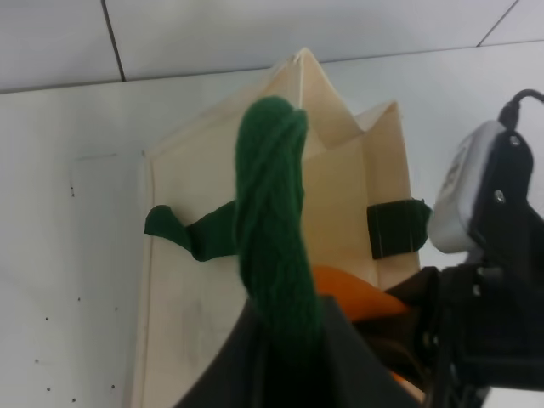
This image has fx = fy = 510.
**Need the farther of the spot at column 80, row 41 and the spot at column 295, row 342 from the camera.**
the spot at column 80, row 41

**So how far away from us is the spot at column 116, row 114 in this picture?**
about 51.4 cm

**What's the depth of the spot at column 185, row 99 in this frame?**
about 52.9 cm

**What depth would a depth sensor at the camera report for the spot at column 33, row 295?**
about 46.3 cm

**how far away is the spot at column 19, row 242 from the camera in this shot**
about 47.1 cm

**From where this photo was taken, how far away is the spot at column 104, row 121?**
about 51.1 cm

